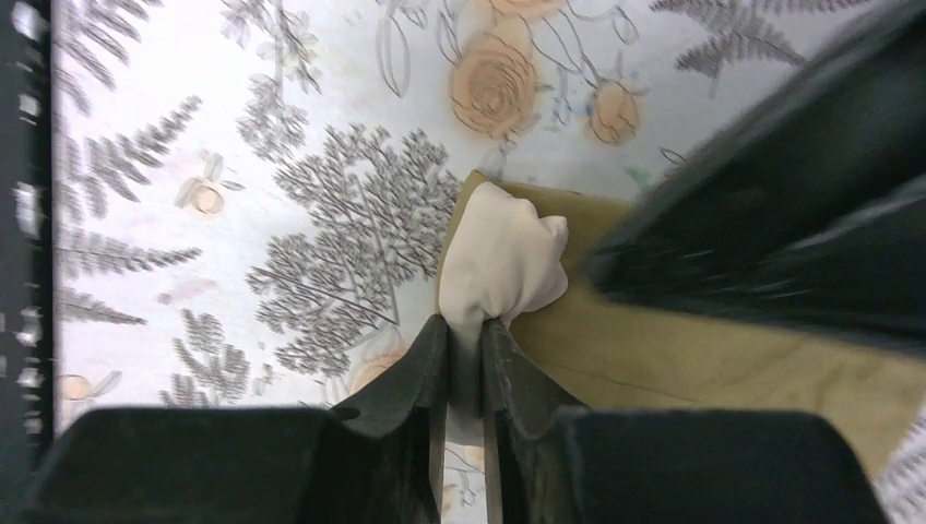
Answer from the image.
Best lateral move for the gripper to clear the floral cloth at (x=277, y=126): right.
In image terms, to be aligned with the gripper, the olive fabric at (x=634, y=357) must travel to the left.
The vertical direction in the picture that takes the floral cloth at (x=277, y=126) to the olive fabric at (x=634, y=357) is down.
